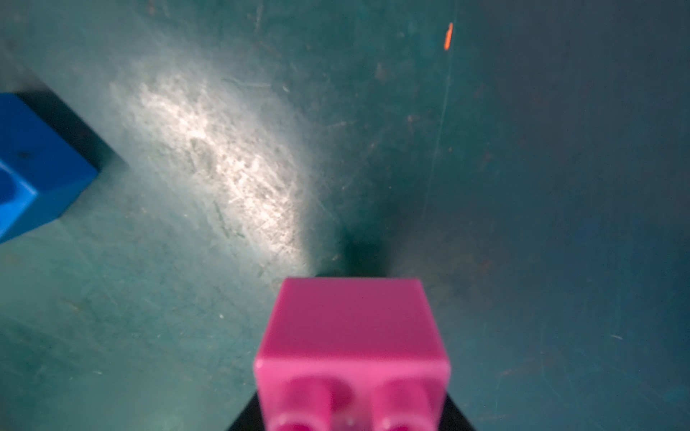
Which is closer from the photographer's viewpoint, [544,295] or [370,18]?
[370,18]

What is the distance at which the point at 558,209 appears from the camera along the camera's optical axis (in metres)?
0.093

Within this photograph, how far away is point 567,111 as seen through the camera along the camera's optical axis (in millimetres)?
80

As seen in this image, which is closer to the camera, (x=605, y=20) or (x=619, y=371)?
(x=605, y=20)

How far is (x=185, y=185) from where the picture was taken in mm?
90

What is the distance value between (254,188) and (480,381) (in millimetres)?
146

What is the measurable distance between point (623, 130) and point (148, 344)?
215 millimetres

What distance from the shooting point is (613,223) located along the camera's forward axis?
0.095m

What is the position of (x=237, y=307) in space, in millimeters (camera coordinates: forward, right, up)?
(111, -49, -42)

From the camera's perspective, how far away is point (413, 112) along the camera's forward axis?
81 mm

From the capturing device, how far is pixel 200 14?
71mm

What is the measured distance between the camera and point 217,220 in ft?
0.312

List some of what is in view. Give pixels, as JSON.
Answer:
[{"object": "pink brick", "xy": [353, 336]}]

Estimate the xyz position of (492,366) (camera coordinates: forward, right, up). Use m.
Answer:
(0.124, 0.077, -0.075)

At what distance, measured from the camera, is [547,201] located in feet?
0.301

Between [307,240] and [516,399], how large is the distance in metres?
0.144

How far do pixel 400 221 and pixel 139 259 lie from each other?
0.110 metres
